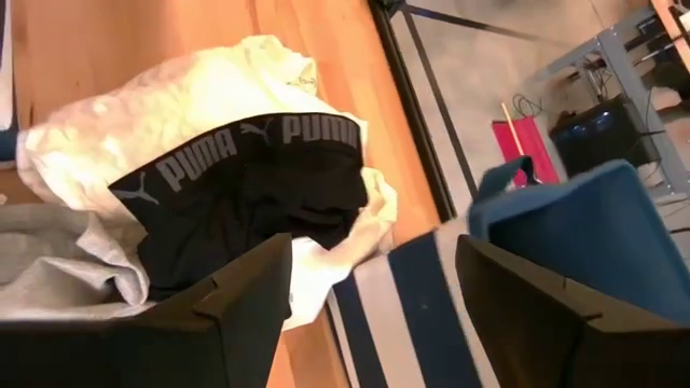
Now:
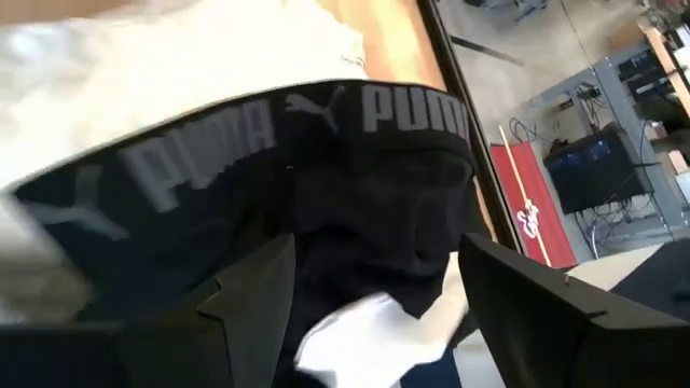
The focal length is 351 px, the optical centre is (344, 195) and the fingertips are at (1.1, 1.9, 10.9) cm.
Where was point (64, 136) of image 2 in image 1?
[124, 157]
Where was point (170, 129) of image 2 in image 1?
[178, 151]
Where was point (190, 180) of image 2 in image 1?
[188, 176]
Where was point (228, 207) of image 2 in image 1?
[210, 187]
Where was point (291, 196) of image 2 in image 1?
[244, 181]
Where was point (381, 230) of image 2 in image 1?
[291, 197]
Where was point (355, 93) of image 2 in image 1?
[278, 121]
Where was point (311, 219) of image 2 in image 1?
[255, 193]
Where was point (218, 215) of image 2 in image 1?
[205, 192]
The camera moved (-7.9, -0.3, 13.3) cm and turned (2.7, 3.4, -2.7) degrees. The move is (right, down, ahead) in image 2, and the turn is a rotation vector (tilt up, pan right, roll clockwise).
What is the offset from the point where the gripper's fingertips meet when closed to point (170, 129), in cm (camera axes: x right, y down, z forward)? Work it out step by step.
Match in image 1: (178, 151)
Lens distortion: small
Without the rotation = (178, 151) rotated by (-2.7, -3.4, 2.7) degrees = (155, 158)
Disparity in y = 158 − 129 = 29 px
Pixels from centre = 158 − 195 = -37 px
Depth = (focal length × move down − pixels from centre × move ahead) / disparity = (351 × (-0.3) − (-37) × 13.3) / 29 = (-105.3 − (-492.1)) / 29 = 386.8 / 29 = 13.3 cm
Right of the camera = (x − centre x) × depth / focal length = (170 − 344) × 13.3 / 351 = -6.6 cm
Down from the camera = (y − centre y) × depth / focal length = (129 − 195) × 13.3 / 351 = -2.5 cm
Offset = (right, down, depth) − fingertips = (-6.6, -2.5, 13.3) − (1.1, 1.9, 10.9) = (-7.7, -4.4, 2.4) cm
Between the fingers? no
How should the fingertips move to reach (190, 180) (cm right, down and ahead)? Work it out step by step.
Match in image 1: (188, 176)
Lens distortion: small
Without the rotation = (188, 176) rotated by (-2.7, -3.4, 2.7) degrees = (163, 184)
Disparity in x = 163 − 190 = -27 px
Pixels from centre = 163 − 344 = -181 px
Depth = (focal length × move right − pixels from centre × move ahead) / disparity = (351 × (-7.9) − (-181) × 13.3) / (-27) = (-2772.9 − (-2407.3)) / (-27) = -365.6 / (-27) = 13.5 cm
Right of the camera = (x − centre x) × depth / focal length = (190 − 344) × 13.5 / 351 = -5.9 cm
Down from the camera = (y − centre y) × depth / focal length = (180 − 195) × 13.5 / 351 = -0.6 cm
Offset = (right, down, depth) − fingertips = (-5.9, -0.6, 13.5) − (1.1, 1.9, 10.9) = (-7.0, -2.5, 2.6) cm
Between the fingers? no
